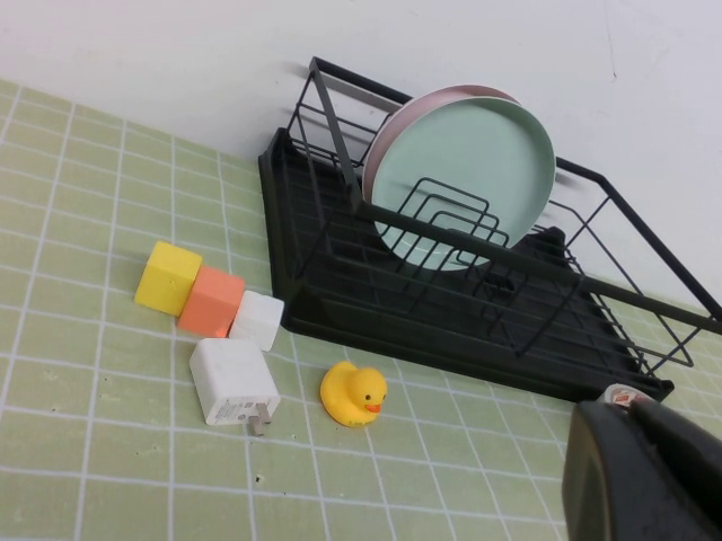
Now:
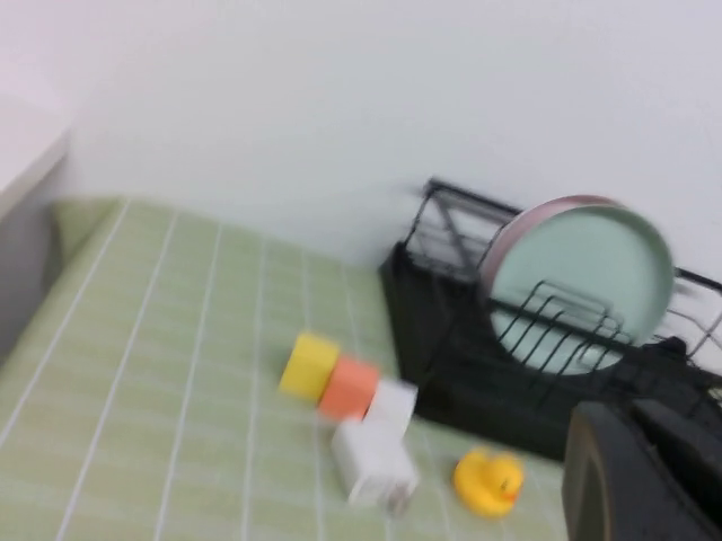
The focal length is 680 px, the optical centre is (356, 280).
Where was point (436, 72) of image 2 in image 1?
out of view
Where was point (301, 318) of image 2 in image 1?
[166, 218]
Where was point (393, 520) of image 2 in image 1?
[253, 439]
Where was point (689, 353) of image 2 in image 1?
[567, 243]
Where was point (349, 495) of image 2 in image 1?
[206, 416]
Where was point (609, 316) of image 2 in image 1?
[488, 213]
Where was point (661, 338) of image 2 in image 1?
[541, 229]
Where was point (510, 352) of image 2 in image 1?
[391, 248]
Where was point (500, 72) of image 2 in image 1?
out of view
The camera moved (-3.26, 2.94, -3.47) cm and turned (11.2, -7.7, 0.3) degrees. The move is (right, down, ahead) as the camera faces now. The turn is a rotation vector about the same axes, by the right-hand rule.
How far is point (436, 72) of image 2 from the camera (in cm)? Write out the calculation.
Same point in image 1: out of view, so can't triangulate
Depth ≈ 73.9 cm
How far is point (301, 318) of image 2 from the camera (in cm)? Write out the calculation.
Same point in image 1: (166, 218)
Lens distortion: small
Without the rotation = (166, 218) rotated by (-11.2, 7.7, -0.3) degrees = (262, 352)
Disparity in x = 262 − 301 = -39 px
Pixels from centre = 262 − 356 = -94 px
Depth = (focal length × move right − pixels from centre × move ahead) ÷ disparity = (680 × (-3.26) − (-94) × (-3.47)) ÷ (-39) = (-2216.8 − 326.18) ÷ (-39) = -2542.98 ÷ (-39) = 65.2 cm
